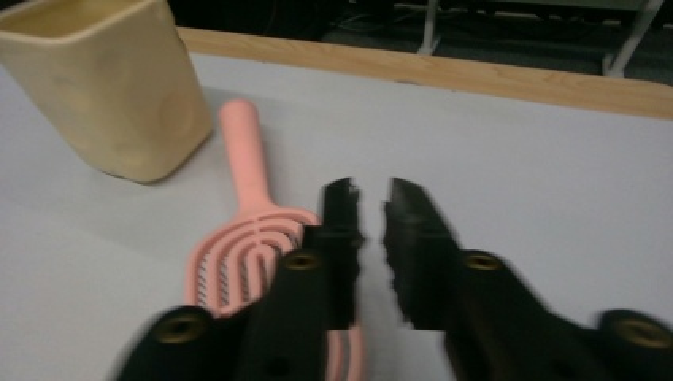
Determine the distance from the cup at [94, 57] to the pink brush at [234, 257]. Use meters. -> 0.13 meters.
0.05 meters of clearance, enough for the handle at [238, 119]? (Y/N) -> Y.
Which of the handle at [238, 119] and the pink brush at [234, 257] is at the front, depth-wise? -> The pink brush.
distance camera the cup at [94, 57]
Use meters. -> 0.19 meters.
